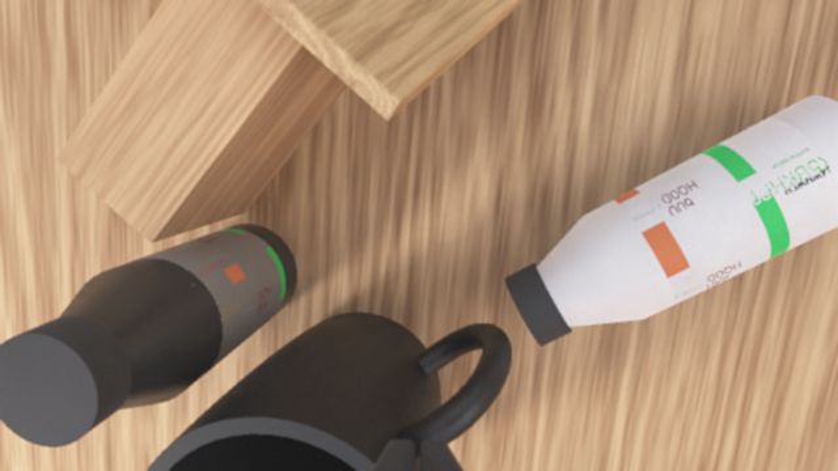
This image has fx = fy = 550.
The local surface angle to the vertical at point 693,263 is 77°.
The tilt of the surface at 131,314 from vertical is 22°.
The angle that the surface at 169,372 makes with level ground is 68°.
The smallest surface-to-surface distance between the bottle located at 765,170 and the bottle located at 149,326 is 9.2 cm.
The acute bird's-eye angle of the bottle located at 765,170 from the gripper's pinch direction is 31°.
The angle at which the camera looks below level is 77°.
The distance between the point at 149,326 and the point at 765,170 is 19.5 cm.
